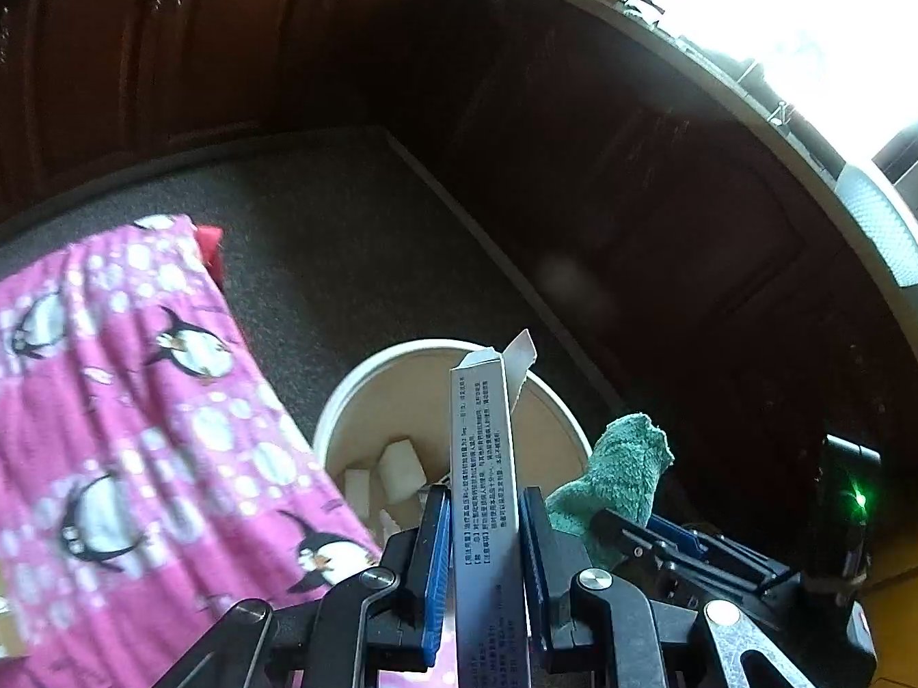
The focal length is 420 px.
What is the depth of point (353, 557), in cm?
19.2
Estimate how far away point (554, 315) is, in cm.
115.3
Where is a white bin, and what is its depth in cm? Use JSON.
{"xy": [353, 391], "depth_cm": 33.0}
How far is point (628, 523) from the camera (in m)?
0.215
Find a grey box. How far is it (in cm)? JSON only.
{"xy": [490, 542], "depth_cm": 10.4}
